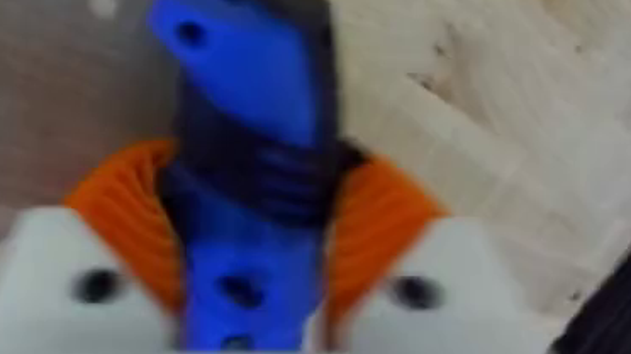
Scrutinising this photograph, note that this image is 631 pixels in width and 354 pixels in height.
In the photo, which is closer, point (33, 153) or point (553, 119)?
point (33, 153)

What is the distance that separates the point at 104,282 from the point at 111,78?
0.223ft

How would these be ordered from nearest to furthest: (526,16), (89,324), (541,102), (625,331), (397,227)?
1. (89,324)
2. (397,227)
3. (526,16)
4. (541,102)
5. (625,331)

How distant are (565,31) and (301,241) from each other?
0.638 feet

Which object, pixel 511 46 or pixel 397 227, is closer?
pixel 397 227

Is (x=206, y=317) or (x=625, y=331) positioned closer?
(x=206, y=317)

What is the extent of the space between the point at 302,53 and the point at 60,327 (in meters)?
0.087

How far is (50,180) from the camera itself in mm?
170

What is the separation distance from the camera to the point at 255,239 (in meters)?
0.170

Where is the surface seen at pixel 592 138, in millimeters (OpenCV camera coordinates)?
(160, -24, 384)

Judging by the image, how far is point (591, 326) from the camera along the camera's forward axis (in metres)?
1.357

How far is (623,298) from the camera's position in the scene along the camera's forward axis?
4.421 feet

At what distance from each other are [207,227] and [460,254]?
6.9 centimetres

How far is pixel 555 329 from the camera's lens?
541 millimetres

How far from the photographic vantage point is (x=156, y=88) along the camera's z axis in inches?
6.92

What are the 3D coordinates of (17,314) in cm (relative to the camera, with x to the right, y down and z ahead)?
(-5.2, 2.4, 10.5)

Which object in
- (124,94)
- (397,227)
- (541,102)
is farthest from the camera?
(541,102)

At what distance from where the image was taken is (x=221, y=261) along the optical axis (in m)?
0.172

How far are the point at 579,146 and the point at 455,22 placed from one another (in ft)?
0.561

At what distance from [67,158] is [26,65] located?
3.2 centimetres

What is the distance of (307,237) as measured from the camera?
0.569 feet

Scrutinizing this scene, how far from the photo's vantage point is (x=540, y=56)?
0.978 feet

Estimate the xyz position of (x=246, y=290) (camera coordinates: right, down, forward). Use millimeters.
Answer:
(-20, 32, 176)
